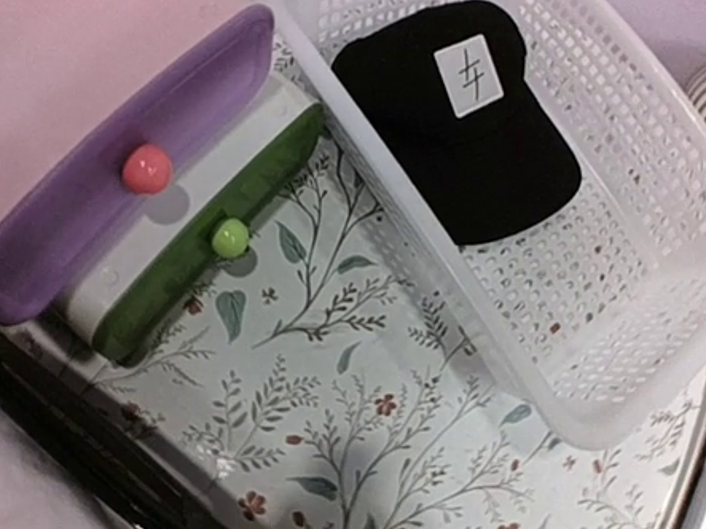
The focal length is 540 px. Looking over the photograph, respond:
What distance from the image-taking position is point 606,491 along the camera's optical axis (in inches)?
13.54

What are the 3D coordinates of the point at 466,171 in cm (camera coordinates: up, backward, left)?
(6.5, -36.9, -7.8)

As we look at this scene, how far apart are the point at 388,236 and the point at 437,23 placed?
156 millimetres

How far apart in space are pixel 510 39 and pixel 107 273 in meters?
0.332

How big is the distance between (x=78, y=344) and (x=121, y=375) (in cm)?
3.5

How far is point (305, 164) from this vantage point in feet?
1.246

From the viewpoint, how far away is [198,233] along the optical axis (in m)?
0.290

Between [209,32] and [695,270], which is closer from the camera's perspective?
[209,32]

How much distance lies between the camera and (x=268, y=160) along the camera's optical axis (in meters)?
0.310

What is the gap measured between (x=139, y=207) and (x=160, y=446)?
0.144 meters

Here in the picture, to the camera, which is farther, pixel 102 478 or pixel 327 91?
pixel 327 91

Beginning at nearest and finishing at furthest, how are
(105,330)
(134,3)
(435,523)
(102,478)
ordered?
1. (102,478)
2. (134,3)
3. (105,330)
4. (435,523)

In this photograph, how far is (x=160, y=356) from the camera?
0.321m

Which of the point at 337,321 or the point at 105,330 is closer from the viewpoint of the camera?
the point at 105,330

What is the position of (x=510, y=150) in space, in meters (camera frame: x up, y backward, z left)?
(0.085, -0.382, -0.115)

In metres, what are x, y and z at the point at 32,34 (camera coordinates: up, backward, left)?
(0.111, -0.212, 0.151)

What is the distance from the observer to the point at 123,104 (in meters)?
0.208

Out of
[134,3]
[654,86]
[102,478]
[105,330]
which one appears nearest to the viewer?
[102,478]

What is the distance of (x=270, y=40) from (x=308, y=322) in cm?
17.5

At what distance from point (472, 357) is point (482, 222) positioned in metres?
0.093

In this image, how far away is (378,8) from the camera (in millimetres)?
368

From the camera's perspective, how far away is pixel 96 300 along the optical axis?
25.1cm

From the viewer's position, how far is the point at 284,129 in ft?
0.999
